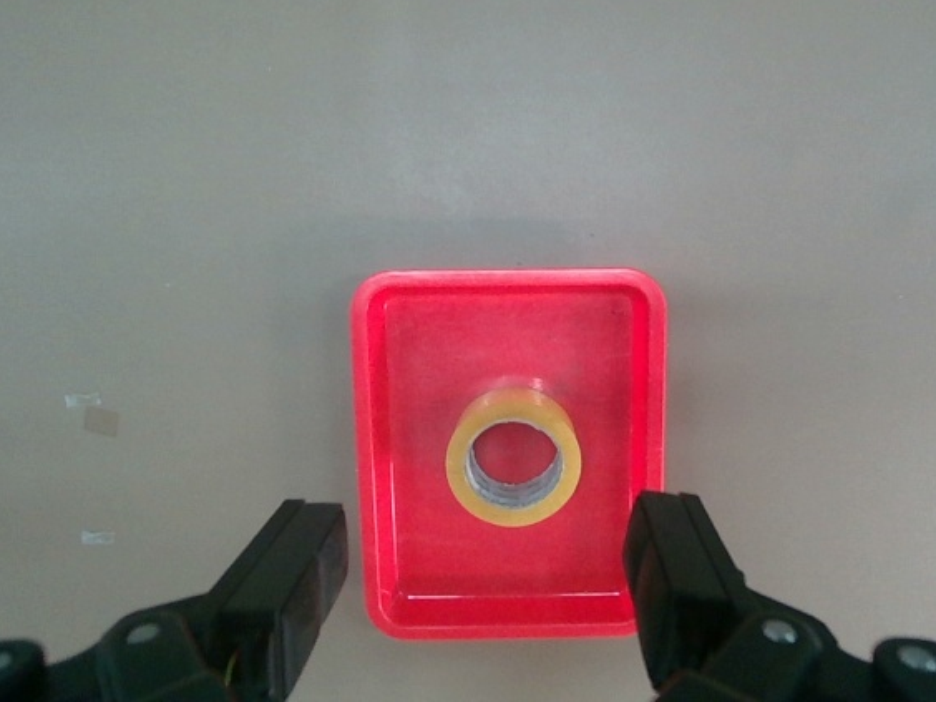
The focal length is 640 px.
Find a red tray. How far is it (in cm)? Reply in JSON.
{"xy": [440, 337], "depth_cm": 56.9}
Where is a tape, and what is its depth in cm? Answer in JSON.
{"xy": [500, 503], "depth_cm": 54.4}
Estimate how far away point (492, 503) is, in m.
0.540
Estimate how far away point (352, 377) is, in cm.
57.4
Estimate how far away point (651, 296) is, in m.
0.540
